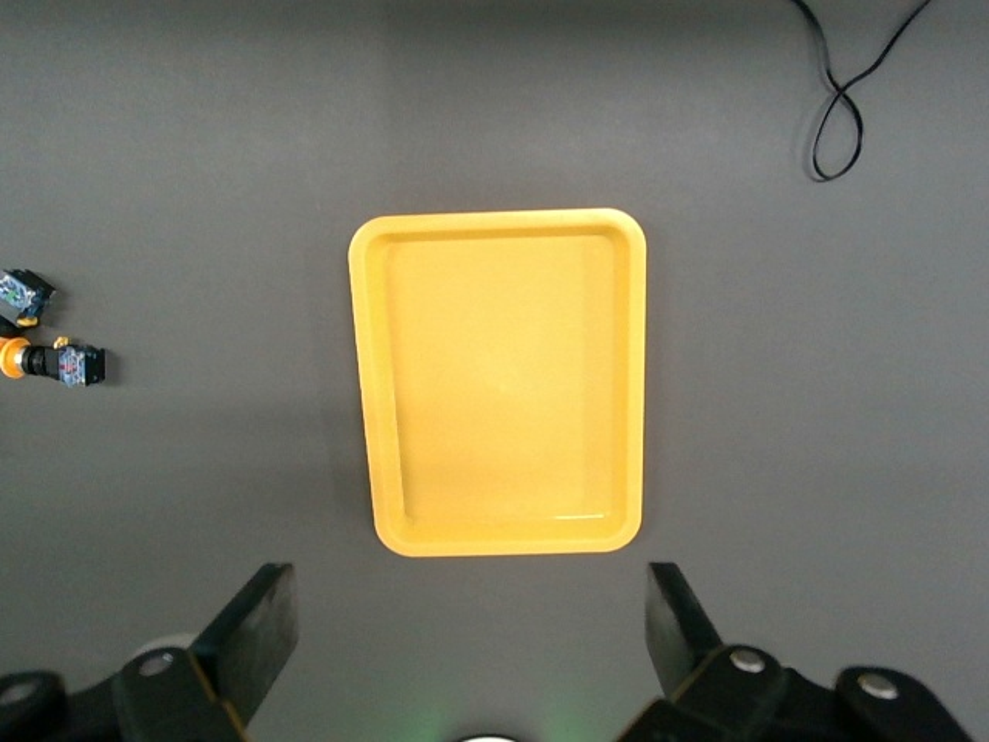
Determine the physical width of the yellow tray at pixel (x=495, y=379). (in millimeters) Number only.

268

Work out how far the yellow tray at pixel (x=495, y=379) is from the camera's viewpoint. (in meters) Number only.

0.587

